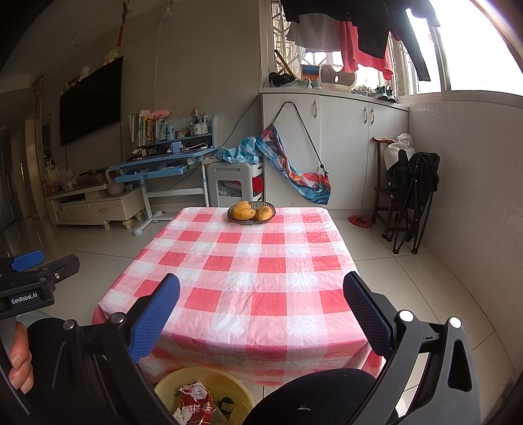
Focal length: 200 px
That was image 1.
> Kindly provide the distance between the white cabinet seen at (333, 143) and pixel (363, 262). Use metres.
0.83 m.
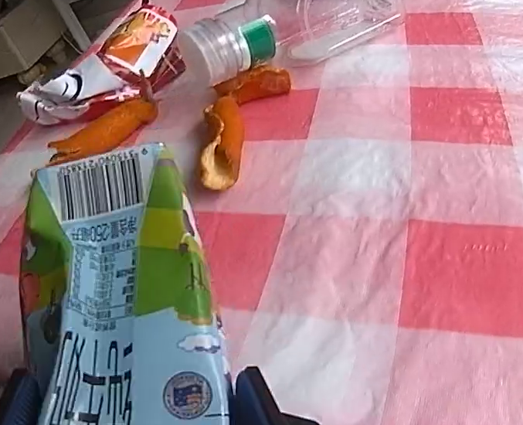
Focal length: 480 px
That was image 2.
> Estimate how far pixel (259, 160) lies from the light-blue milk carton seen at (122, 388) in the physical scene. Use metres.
0.17 m.
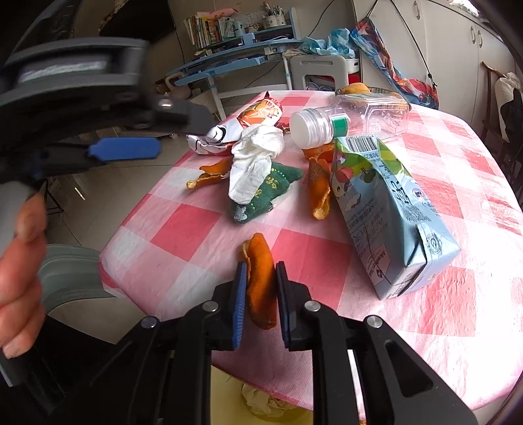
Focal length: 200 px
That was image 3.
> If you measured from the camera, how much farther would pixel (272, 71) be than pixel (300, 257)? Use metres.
1.00 m.
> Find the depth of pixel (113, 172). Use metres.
1.58 m.
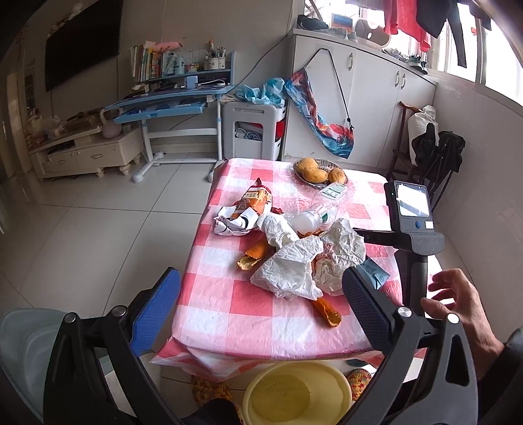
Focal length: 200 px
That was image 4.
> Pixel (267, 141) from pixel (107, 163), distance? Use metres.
1.22 m.
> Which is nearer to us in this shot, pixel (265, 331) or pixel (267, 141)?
Pixel (265, 331).
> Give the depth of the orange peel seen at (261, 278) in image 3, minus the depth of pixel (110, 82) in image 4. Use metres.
-0.96 m.
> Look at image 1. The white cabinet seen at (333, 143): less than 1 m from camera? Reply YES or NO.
NO.
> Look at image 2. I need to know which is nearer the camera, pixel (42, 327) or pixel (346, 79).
Pixel (42, 327).
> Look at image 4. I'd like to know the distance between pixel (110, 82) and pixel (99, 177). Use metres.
0.83 m.
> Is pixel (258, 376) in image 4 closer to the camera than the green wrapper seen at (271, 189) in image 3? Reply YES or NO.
NO.
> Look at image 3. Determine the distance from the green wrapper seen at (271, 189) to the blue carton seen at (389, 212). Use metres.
0.09 m.
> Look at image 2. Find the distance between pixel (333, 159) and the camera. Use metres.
0.24 m.
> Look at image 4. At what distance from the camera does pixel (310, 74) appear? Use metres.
0.99 m.
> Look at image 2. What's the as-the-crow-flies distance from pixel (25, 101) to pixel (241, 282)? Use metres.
0.22 m.
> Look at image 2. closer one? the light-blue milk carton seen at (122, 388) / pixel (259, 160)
The light-blue milk carton seen at (122, 388).
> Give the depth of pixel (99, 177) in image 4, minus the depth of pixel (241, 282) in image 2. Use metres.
1.05 m.
